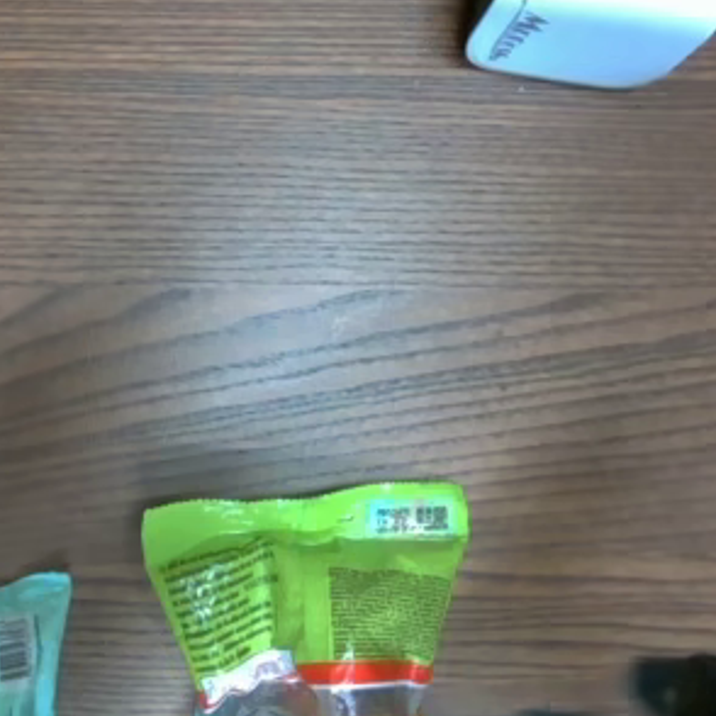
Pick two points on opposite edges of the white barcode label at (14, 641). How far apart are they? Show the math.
True size: about 2.6 cm
Endpoints: (14, 617), (14, 685)
Size in pixels = 685 - 617 = 68 px
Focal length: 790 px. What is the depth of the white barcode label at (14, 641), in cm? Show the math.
Depth = focal length * true size / size in pixels = 790 * 2.6 / 68 = 30.2 cm
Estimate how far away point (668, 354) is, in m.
0.361
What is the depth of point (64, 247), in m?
0.336
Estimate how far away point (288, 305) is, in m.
0.345
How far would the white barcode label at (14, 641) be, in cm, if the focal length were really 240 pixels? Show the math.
Depth = focal length * true size / size in pixels = 240 * 2.6 / 68 = 9.2 cm
